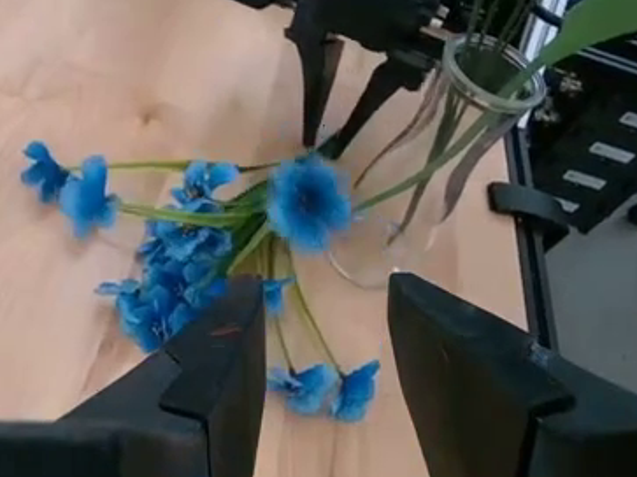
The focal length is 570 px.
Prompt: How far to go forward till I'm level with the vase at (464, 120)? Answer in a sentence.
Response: In the pointing direction, the distance still to close between the jaws and the vase at (464, 120) is 15.0 centimeters.

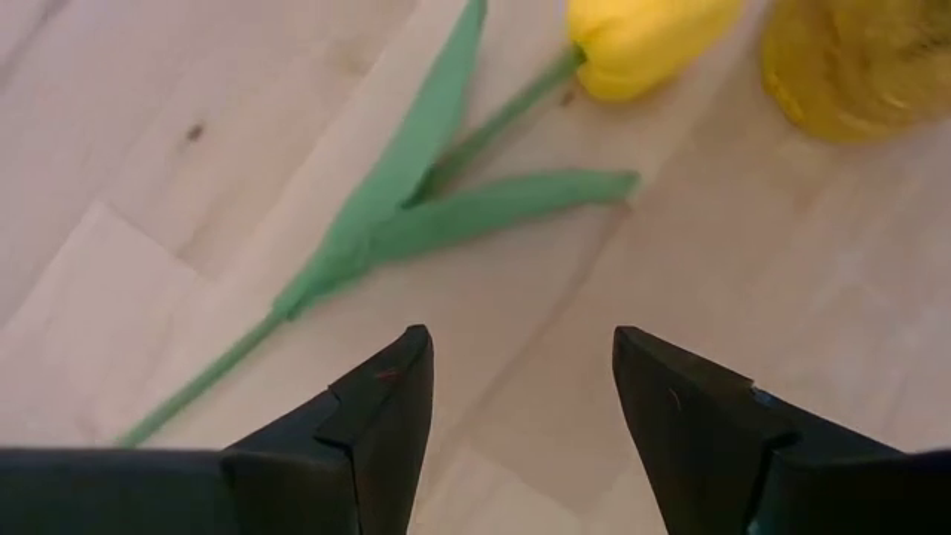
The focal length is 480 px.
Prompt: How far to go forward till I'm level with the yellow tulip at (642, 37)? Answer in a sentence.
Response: In the pointing direction, the distance still to close between the jaws and the yellow tulip at (642, 37) is 4.0 centimeters.

